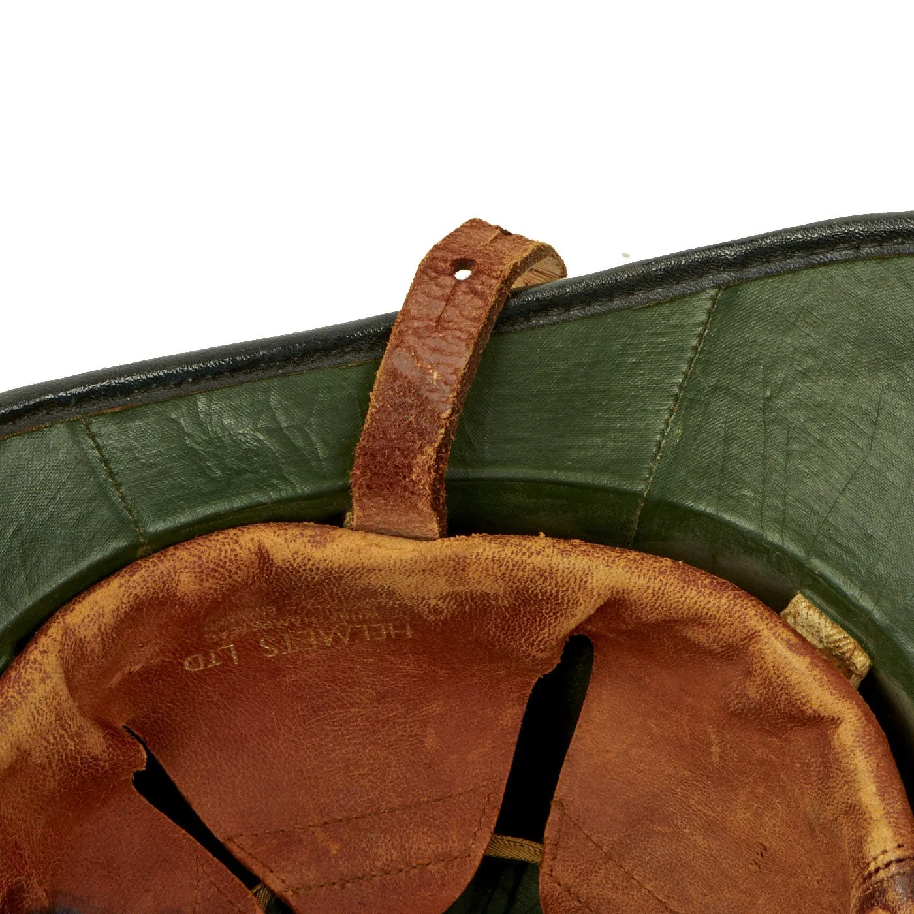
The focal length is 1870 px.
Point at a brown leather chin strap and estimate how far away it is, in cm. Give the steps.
Location: (436, 373)
Edges: (370, 532), (493, 228)
Size in pixels = √((493 − 370)² + (532 − 228)²) = 328 px
Physical size ≈ 6.0 cm
Distance = focal length × physical size ÷ size in pixels = 1870 × 6.0 ÷ 328 = 34.2 cm
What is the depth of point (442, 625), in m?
0.360
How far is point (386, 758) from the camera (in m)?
0.382
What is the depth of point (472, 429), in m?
0.354
